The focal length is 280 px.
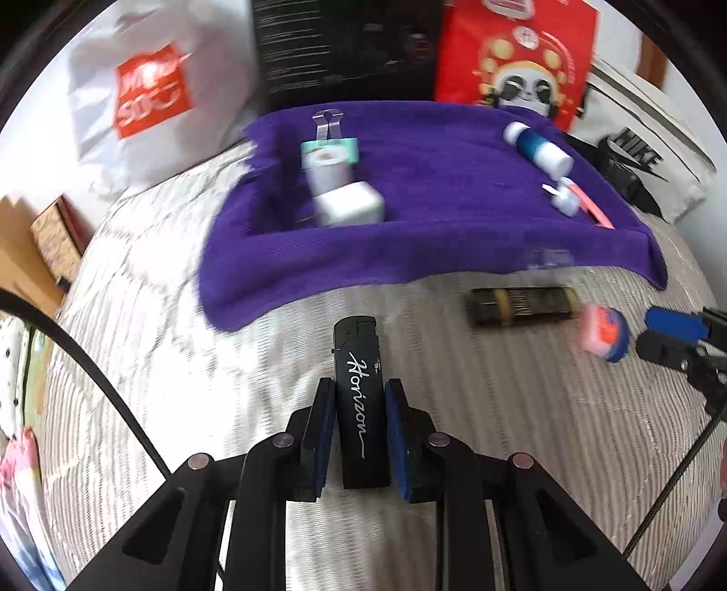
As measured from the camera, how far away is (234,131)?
0.815 feet

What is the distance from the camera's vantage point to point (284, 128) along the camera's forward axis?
211mm

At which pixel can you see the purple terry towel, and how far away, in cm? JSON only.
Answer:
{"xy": [432, 150], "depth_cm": 23.0}

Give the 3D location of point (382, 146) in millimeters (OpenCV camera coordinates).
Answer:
(23, -162, 232)

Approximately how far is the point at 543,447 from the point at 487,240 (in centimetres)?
11.6

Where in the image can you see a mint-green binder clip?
(329, 146)

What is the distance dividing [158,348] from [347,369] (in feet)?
0.411

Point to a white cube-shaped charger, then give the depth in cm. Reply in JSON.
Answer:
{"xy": [349, 205], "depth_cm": 15.1}

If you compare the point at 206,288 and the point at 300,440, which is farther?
the point at 206,288

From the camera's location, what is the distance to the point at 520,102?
0.773 ft

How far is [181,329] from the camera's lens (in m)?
0.150

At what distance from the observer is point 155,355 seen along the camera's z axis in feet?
0.464

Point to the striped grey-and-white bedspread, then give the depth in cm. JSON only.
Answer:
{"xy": [181, 373], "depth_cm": 13.6}

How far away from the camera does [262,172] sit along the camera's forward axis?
0.151m

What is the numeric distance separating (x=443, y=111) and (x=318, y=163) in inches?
7.22

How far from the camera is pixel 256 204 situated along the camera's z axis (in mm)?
144

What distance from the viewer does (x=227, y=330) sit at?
14.6cm

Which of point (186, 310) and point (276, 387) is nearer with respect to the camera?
point (276, 387)

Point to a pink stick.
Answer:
[591,207]

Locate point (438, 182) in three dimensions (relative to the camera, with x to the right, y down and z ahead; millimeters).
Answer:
(65, -108, 202)

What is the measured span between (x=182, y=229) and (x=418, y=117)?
0.851ft

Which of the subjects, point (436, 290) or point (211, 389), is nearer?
point (211, 389)

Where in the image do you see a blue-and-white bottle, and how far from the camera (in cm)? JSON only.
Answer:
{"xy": [539, 148], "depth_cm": 20.5}
